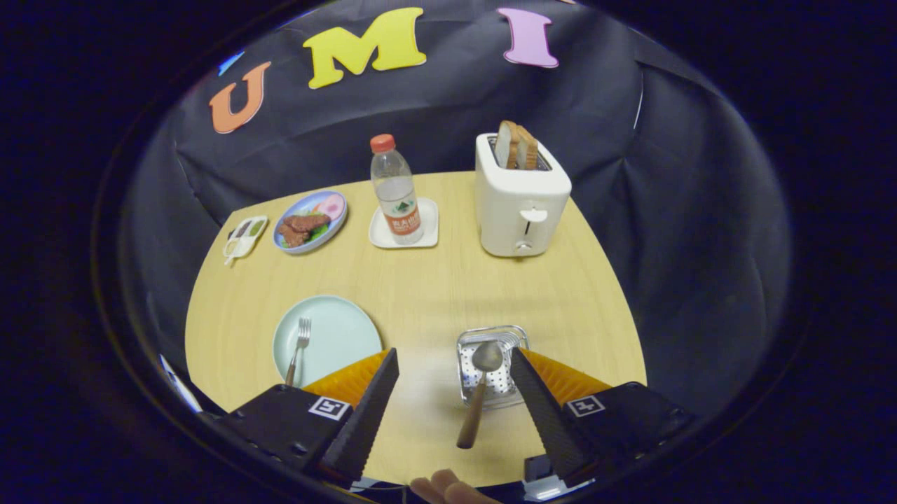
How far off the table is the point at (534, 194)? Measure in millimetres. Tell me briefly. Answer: Relative to the table, the height of the point at (534, 194) is 158 mm.
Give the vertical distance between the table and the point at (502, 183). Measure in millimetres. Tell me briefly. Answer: Measured up from the table, the point at (502, 183) is at 165 mm.
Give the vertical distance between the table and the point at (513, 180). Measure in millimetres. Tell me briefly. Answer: Measured up from the table, the point at (513, 180) is at 168 mm.
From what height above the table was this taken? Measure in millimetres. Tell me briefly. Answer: The camera is 337 mm above the table.
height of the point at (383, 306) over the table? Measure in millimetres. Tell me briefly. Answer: The point at (383, 306) is 0 mm above the table.
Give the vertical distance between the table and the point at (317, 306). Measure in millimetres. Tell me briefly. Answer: Measured up from the table, the point at (317, 306) is at 17 mm.
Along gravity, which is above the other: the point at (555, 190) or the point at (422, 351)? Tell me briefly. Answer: The one that's higher is the point at (555, 190).
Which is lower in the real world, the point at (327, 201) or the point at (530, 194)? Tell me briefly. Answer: Of the point at (327, 201) and the point at (530, 194), the point at (327, 201) is lower.
